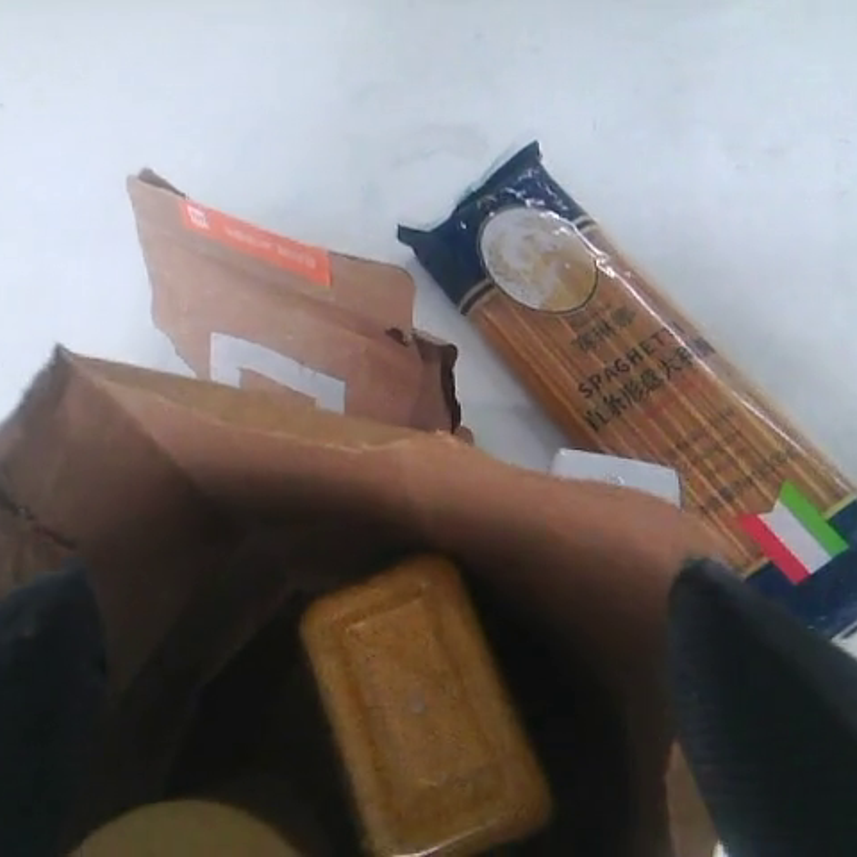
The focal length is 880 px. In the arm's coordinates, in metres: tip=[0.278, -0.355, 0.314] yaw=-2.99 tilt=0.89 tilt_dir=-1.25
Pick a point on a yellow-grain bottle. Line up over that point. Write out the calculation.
Yellow-grain bottle: at (420, 706)
Where the gripper would land: (485, 759)
Gap right in the image ~ -0.018 m
Gap up in the image ~ 0.015 m
Image right, in the arm's axes = (cos(yaw), sin(yaw)) = (cos(-2.99), sin(-2.99)) = (-0.989, -0.151)
Image up, in the arm's axes = (-sin(yaw), cos(yaw)) = (0.151, -0.989)
Move = gap right * image right + gap up * image up = -0.018 * (-0.989, -0.151) + 0.015 * (0.151, -0.989) = (0.020, -0.012) m
New position = tip + move = (0.278, -0.355) + (0.020, -0.012) = (0.298, -0.367) m
Distance to move = sqrt(0.020**2 + (-0.012)**2) = 0.023 m
Lined up before the move (within 0.02 m)? 0.023 >= 0.02, so no
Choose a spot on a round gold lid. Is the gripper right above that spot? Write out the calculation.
Round gold lid: at (181, 831)
Where the gripper would land: (485, 759)
Gap right in the image ~ -0.083 m
Gap up in the image ~ -0.017 m
Image right, in the arm's axes = (cos(yaw), sin(yaw)) = (cos(-2.99), sin(-2.99)) = (-0.989, -0.151)
Image up, in the arm's axes = (-sin(yaw), cos(yaw)) = (0.151, -0.989)
Move = gap right * image right + gap up * image up = -0.083 * (-0.989, -0.151) + (-0.017) * (0.151, -0.989) = (0.080, 0.029) m
New position = tip + move = (0.278, -0.355) + (0.080, 0.029) = (0.358, -0.326) m
Distance to move = sqrt(0.080**2 + 0.029**2) = 0.085 m
Lined up (within 0.02 m)? 0.085 >= 0.02, so no
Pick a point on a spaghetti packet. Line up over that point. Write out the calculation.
Spaghetti packet: at (661, 382)
Where the gripper would land: (485, 759)
Gap right in the image ~ 0.082 m
Gap up in the image ~ 0.179 m
Image right, in the arm's axes = (cos(yaw), sin(yaw)) = (cos(-2.99), sin(-2.99)) = (-0.989, -0.151)
Image up, in the arm's axes = (-sin(yaw), cos(yaw)) = (0.151, -0.989)
Move = gap right * image right + gap up * image up = 0.082 * (-0.989, -0.151) + 0.179 * (0.151, -0.989) = (-0.054, -0.189) m
New position = tip + move = (0.278, -0.355) + (-0.054, -0.189) = (0.224, -0.544) m
Distance to move = sqrt((-0.054)**2 + (-0.189)**2) = 0.197 m
Lined up before the move (within 0.02 m)? 0.197 >= 0.02, so no
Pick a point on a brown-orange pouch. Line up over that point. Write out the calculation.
Brown-orange pouch: at (288, 329)
Where the gripper would land: (485, 759)
Gap right in the image ~ -0.070 m
Gap up in the image ~ 0.160 m
Image right, in the arm's axes = (cos(yaw), sin(yaw)) = (cos(-2.99), sin(-2.99)) = (-0.989, -0.151)
Image up, in the arm's axes = (-sin(yaw), cos(yaw)) = (0.151, -0.989)
Move = gap right * image right + gap up * image up = -0.070 * (-0.989, -0.151) + 0.160 * (0.151, -0.989) = (0.093, -0.148) m
New position = tip + move = (0.278, -0.355) + (0.093, -0.148) = (0.371, -0.503) m
Distance to move = sqrt(0.093**2 + (-0.148)**2) = 0.175 m
Lined up before the move (within 0.02 m)? 0.175 >= 0.02, so no
